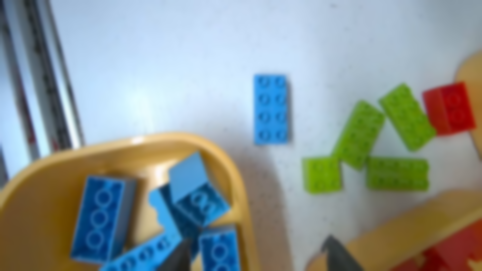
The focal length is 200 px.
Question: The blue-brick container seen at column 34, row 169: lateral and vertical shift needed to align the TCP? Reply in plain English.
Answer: Adjust 14.4 cm left and 0.9 cm up.

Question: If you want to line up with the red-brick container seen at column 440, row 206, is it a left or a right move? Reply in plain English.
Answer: Looks like right.

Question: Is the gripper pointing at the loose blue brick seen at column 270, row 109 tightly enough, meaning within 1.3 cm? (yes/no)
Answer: No

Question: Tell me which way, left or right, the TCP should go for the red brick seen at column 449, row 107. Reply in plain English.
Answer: Confirmed: right.

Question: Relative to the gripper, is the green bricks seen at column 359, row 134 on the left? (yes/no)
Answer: No

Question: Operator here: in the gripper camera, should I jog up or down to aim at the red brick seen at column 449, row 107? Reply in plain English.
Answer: Head up to aim at the red brick seen at column 449, row 107.

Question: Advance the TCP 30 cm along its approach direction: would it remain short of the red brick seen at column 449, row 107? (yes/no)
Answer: No

